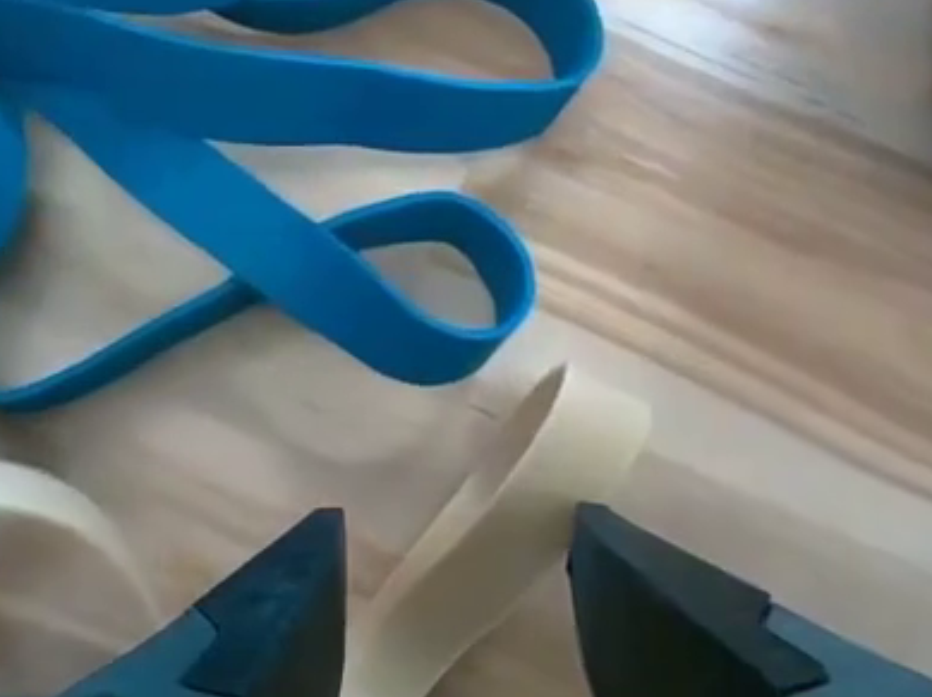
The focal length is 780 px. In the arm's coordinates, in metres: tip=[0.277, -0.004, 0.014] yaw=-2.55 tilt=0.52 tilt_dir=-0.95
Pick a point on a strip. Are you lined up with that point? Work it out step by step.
Strip: at (569, 441)
Where the gripper would land: (462, 537)
Error right in the image ≈ 0.016 m
Error up in the image ≈ 0.015 m
Image right, in the arm's axes = (cos(yaw), sin(yaw)) = (cos(-2.55), sin(-2.55)) = (-0.830, -0.558)
Image up, in the arm's axes = (-sin(yaw), cos(yaw)) = (0.558, -0.830)
Move = error right · image right + error up · image up = 0.016 · (-0.830, -0.558) + 0.015 · (0.558, -0.830) = (-0.005, -0.021) m
New position = tip + move = (0.277, -0.004) + (-0.005, -0.021) = (0.272, -0.025) m
Distance to move = √((-0.005)² + (-0.021)²) = 0.022 m
Lined up (within 0.02 m)? 0.022 ≥ 0.02, so no
